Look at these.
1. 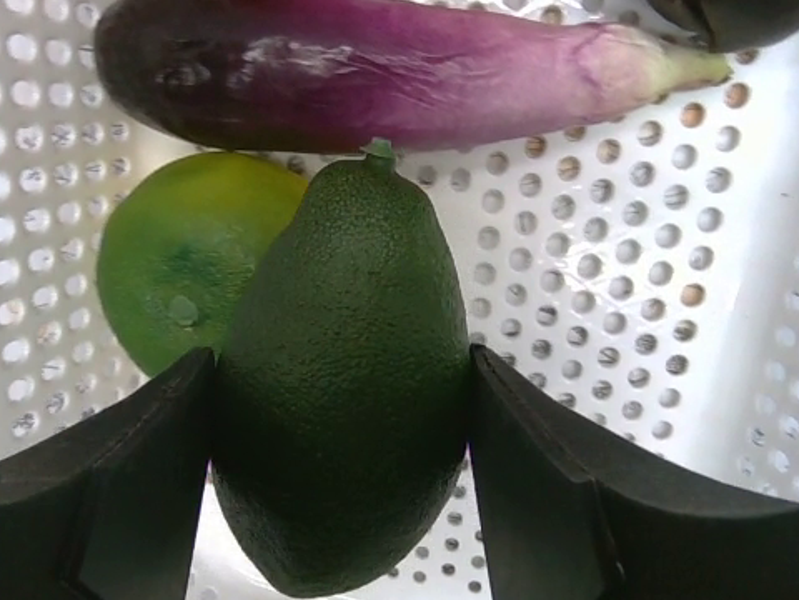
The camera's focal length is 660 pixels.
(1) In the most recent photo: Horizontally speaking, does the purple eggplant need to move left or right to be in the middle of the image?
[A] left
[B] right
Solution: [B]
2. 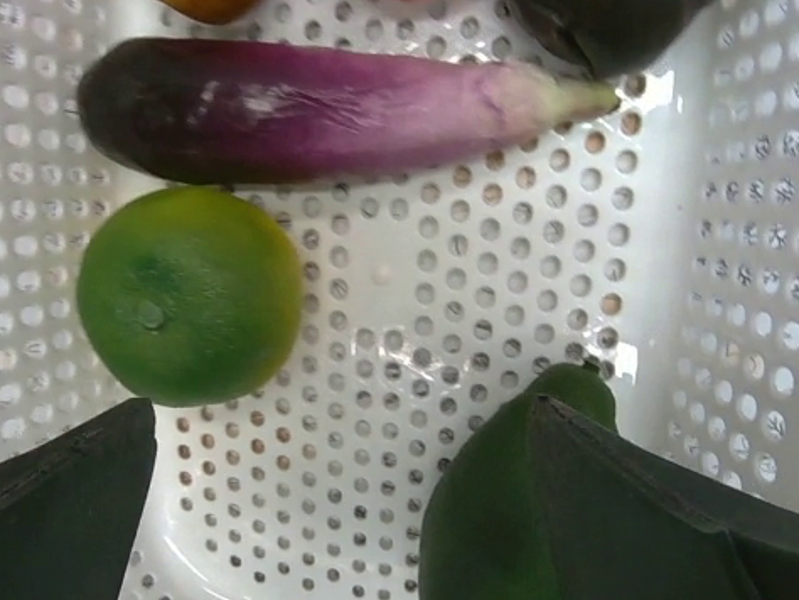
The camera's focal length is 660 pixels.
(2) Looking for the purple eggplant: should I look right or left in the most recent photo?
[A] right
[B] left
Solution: [B]
